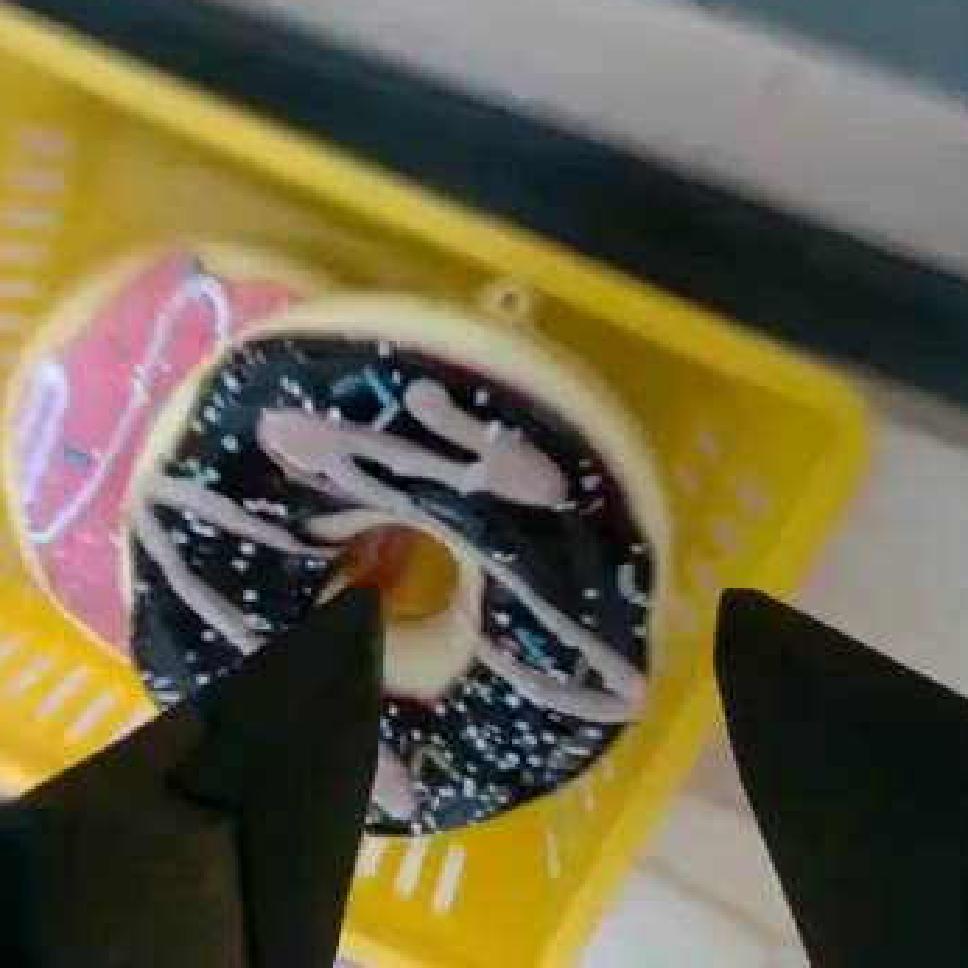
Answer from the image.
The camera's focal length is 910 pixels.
fingertip-to-doughnut at (384,432) lateral offset = 2 cm left
the doughnut at (384,432) z-depth = 11 cm
